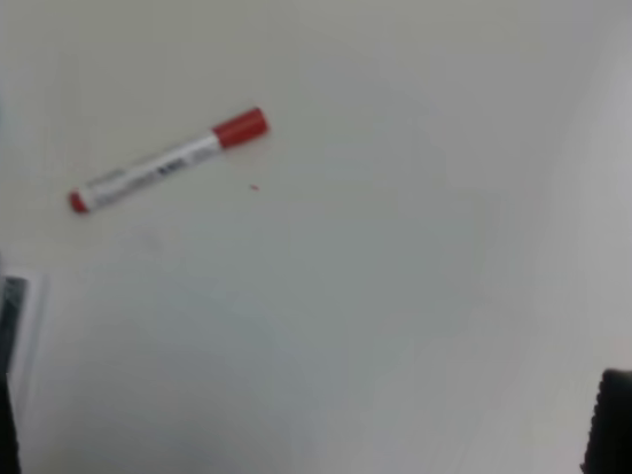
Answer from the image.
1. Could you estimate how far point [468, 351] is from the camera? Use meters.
It's roughly 0.367 m from the lens.
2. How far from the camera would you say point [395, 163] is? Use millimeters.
428 mm, roughly.
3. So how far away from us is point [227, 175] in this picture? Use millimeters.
Maybe 429 mm.
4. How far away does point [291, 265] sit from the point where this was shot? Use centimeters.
39.6 cm.
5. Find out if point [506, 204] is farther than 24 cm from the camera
yep
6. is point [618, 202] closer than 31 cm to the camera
nope
